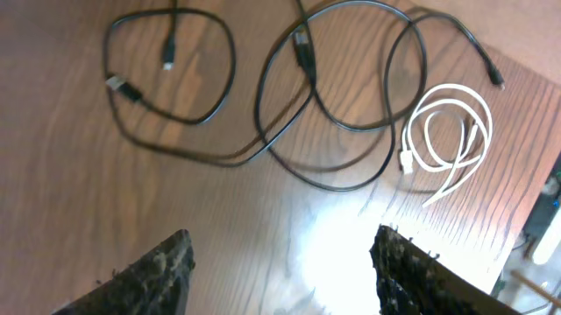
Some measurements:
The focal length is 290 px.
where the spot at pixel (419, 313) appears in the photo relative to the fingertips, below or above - Below.
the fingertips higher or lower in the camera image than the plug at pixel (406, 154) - Lower.
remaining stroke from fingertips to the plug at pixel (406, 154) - 23.7 cm.
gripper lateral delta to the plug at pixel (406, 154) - 15.1 cm right.
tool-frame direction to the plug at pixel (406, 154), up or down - Down.
